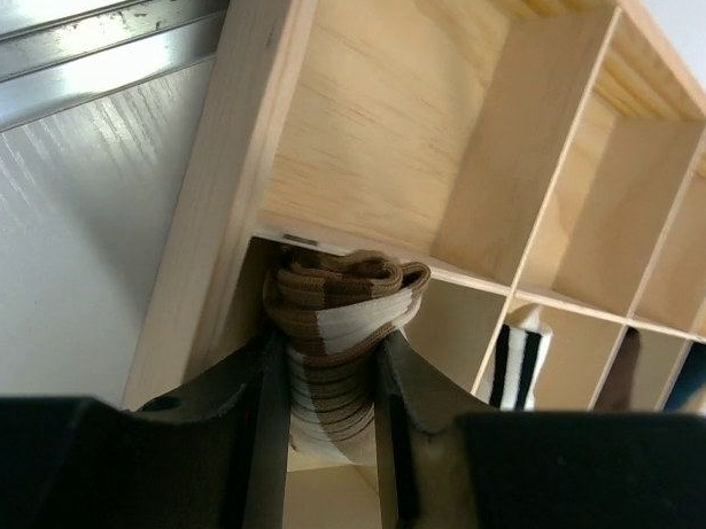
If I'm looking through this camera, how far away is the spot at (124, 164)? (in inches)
~5.1 in.
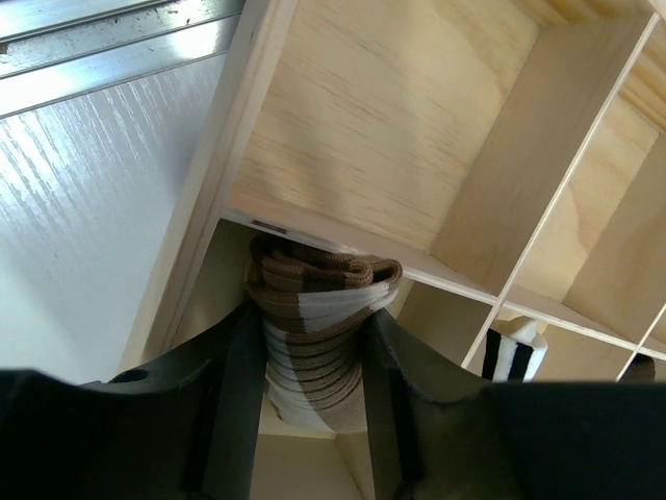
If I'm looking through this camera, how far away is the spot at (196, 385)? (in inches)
~2.7 in.
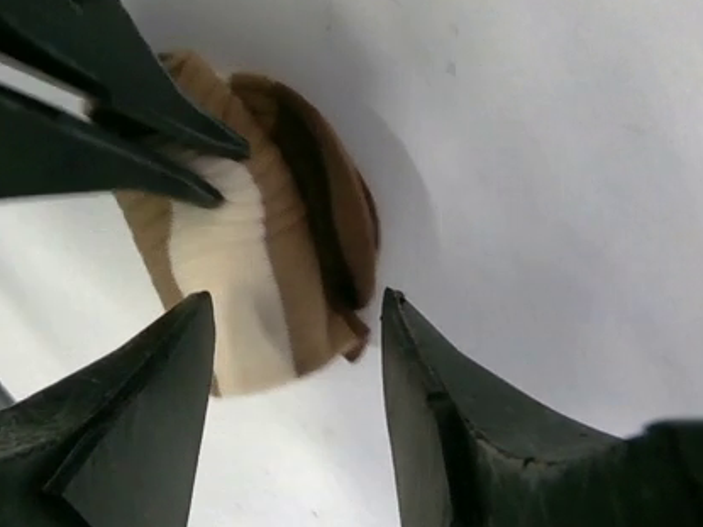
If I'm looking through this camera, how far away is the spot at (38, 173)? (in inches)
~4.0 in.
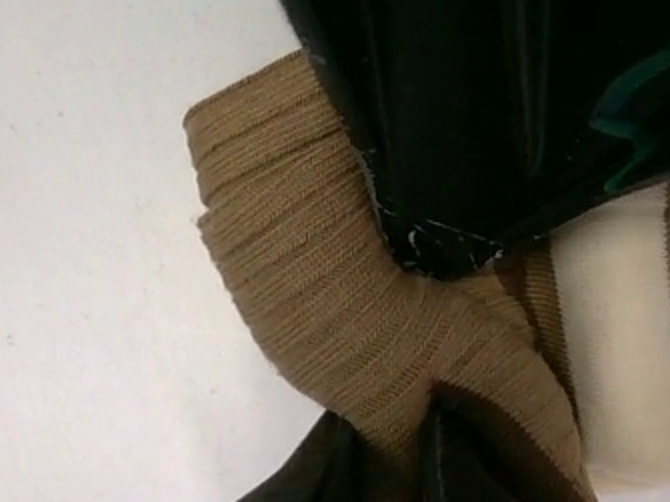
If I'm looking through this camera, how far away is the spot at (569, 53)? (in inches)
~3.2 in.
